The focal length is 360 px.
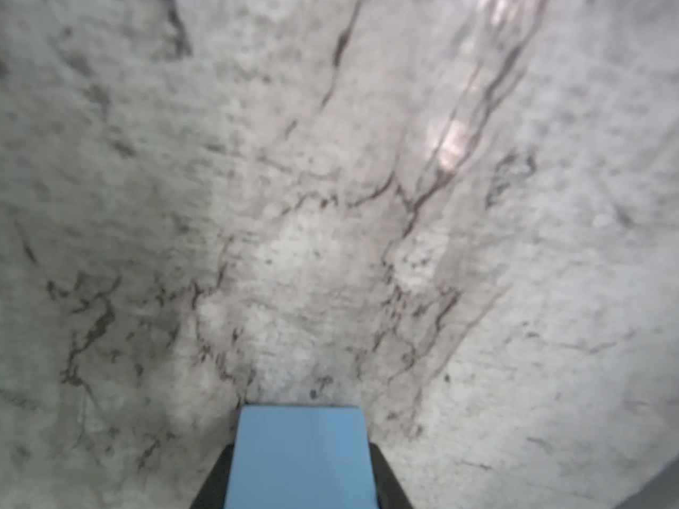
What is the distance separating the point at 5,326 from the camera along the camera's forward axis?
0.230ft

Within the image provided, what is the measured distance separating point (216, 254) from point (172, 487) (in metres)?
0.08

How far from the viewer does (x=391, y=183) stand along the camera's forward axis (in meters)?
0.07

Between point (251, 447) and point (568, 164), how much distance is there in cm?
8.0

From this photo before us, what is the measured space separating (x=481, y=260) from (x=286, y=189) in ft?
0.14

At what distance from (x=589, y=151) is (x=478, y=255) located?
0.02 meters

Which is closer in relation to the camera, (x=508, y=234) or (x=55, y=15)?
(x=55, y=15)

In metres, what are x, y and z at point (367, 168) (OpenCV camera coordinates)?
(0.005, -0.014, 0.064)

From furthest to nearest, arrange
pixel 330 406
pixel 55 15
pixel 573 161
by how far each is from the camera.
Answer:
pixel 330 406 → pixel 573 161 → pixel 55 15

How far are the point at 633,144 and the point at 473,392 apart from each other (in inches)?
2.33

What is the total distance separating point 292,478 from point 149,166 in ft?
0.20

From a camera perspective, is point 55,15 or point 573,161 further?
point 573,161

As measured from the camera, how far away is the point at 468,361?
89 millimetres

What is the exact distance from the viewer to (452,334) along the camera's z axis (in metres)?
0.09

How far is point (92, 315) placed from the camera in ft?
0.23

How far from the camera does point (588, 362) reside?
9.4cm

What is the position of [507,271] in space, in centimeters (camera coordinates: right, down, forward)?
(3.4, 0.3, 7.8)

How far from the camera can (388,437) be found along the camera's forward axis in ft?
0.33

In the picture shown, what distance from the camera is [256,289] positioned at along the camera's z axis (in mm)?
73

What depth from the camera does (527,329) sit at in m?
0.09

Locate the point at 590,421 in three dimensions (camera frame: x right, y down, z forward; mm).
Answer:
(66, 42, 104)

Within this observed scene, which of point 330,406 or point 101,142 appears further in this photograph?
point 330,406

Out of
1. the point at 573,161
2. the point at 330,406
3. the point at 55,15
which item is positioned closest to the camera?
the point at 55,15
